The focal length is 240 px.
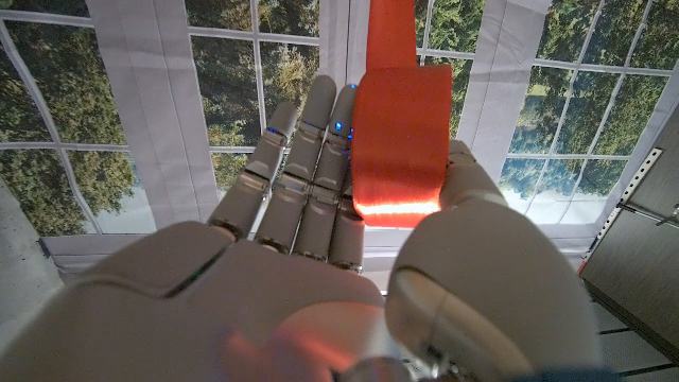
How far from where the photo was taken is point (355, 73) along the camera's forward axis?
1.586ft

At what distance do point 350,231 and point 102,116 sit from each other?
1.985 ft

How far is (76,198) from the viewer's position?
1.684 ft

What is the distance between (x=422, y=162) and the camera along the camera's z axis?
92 millimetres

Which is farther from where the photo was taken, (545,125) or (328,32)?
(545,125)

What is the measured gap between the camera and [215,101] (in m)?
0.470

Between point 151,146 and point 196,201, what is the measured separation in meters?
0.134

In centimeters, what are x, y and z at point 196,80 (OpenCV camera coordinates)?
(-28.1, -21.1, 45.2)

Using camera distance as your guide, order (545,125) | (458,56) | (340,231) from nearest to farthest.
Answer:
(340,231)
(458,56)
(545,125)

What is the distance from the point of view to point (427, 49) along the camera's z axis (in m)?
0.488

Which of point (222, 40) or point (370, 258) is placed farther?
point (370, 258)

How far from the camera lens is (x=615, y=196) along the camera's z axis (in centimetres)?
71.1

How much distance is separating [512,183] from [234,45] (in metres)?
0.731

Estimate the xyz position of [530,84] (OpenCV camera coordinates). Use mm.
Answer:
(435, -247, 549)

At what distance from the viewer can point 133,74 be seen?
0.436 m

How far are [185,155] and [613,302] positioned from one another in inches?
96.29

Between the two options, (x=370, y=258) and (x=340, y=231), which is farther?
(x=370, y=258)

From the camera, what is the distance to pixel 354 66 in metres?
0.477

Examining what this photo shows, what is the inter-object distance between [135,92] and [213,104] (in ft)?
0.454

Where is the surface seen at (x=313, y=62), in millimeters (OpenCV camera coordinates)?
(-59, -249, 464)

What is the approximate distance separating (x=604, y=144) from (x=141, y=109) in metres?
1.111

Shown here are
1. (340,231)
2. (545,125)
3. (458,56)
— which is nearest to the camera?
(340,231)

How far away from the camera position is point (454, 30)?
1.582ft
